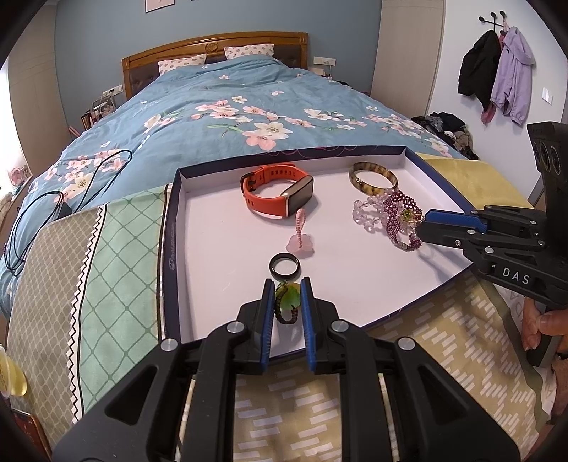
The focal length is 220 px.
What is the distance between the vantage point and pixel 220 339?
71 millimetres

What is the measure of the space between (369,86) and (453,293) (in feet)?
9.12

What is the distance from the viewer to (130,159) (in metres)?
0.43

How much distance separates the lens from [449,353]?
0.11 metres

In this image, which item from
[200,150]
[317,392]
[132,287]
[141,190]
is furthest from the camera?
[200,150]

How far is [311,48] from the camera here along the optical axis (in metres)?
1.67

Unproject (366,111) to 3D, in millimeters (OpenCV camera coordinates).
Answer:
(351, -517, 818)

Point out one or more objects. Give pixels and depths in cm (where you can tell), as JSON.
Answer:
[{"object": "blue floral duvet", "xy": [231, 107]}, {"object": "amber bangle", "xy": [370, 190]}, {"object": "clear bead bracelet", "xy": [365, 213]}, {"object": "black ring", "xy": [284, 275]}, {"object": "pink charm", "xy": [301, 245], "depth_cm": 16.6}, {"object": "orange smartwatch", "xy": [277, 192]}]

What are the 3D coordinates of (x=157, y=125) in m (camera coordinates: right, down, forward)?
(-0.387, -0.309, 0.519)

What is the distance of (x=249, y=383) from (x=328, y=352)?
0.223 feet

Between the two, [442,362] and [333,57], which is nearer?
[442,362]

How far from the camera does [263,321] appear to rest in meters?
0.09

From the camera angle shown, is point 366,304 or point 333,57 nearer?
point 366,304

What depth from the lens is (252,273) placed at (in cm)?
15.7

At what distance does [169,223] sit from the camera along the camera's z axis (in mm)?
152

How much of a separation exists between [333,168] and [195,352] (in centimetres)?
23.8

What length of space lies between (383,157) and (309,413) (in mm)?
293

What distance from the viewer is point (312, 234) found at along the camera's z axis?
185mm
